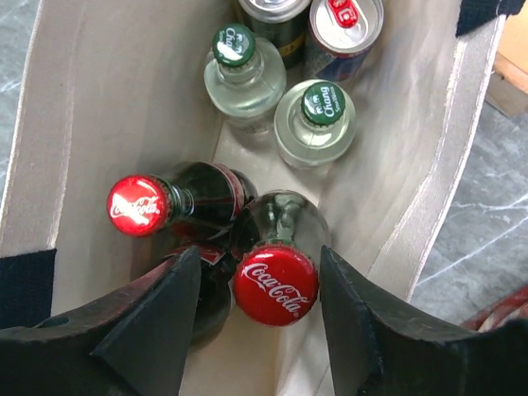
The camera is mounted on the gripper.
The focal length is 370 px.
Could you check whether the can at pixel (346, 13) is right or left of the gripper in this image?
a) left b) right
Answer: b
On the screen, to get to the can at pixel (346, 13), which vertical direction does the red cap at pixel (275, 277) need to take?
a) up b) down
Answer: a
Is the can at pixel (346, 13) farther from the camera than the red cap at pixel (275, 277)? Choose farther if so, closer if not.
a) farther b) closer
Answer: a
